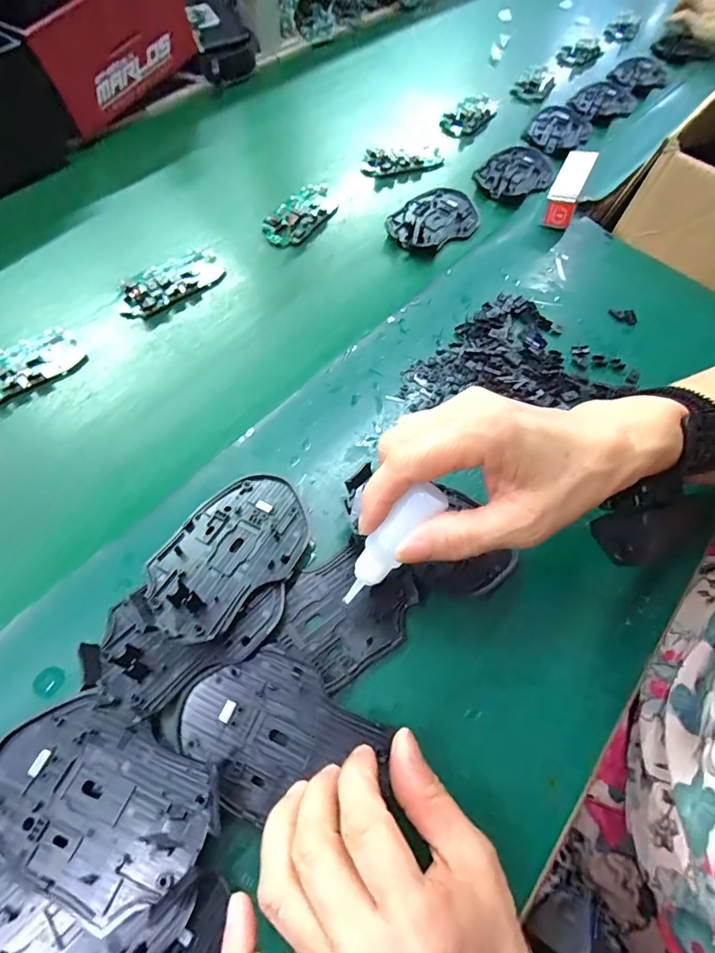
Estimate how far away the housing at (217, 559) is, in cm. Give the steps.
Opposite edges: (153, 618), (298, 497)
Actual span ~ 11.4 cm
Span in pixels = sqrt((298 - 153)**2 + (618 - 497)**2) = 189 px
Focal length ~ 450 px
Distance = focal length * actual span / span in pixels = 450 * 11.4 / 189 = 27.1 cm
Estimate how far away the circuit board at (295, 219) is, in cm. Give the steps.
Opposite edges: (267, 240), (327, 189)
Actual span ~ 8.0 cm
Span in pixels = sqrt((327 - 267)**2 + (240 - 189)**2) = 79 px
Distance = focal length * actual span / span in pixels = 450 * 8.0 / 79 = 45.6 cm
